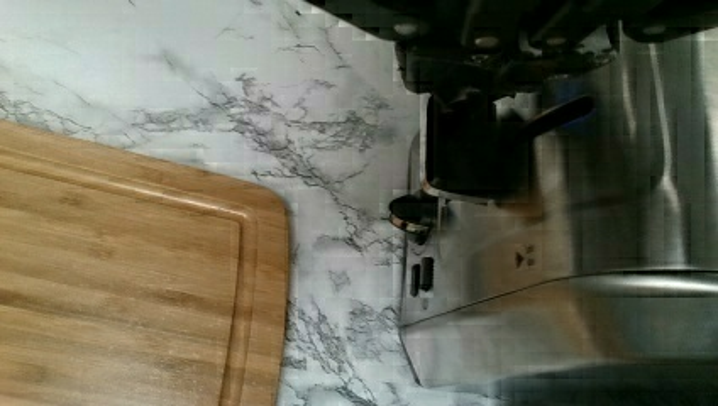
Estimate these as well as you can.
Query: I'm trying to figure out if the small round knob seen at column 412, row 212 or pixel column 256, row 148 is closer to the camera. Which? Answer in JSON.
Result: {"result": "small round knob seen at column 412, row 212"}
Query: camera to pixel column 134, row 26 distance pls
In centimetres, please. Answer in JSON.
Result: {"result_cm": 31.8}
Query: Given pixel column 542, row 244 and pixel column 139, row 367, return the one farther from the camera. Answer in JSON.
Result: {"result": "pixel column 139, row 367"}
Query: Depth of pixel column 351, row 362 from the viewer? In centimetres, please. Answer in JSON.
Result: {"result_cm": 28.3}
